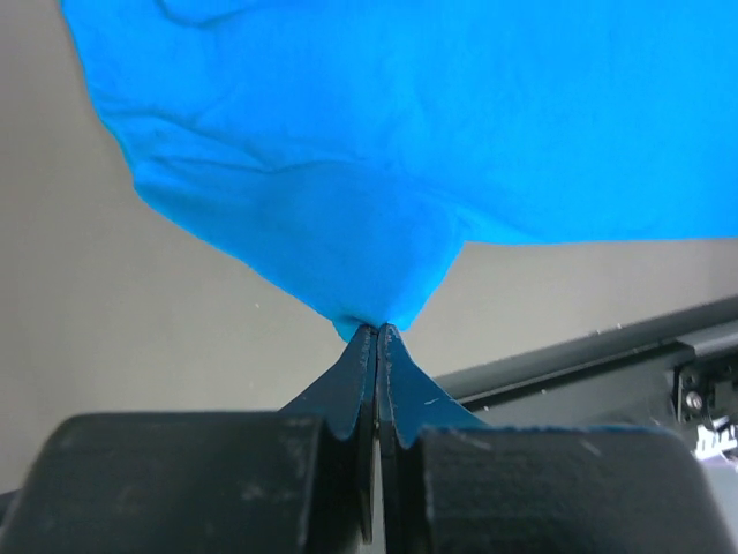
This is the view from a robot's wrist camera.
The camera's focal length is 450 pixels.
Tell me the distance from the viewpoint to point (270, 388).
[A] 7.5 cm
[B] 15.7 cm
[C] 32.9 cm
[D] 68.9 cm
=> C
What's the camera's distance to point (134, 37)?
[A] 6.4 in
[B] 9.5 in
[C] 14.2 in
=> B
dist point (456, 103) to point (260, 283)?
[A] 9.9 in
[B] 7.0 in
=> B
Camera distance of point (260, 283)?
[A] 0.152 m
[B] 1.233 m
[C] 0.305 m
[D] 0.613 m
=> C
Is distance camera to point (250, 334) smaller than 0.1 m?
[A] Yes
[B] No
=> B
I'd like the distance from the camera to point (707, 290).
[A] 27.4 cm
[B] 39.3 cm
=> B
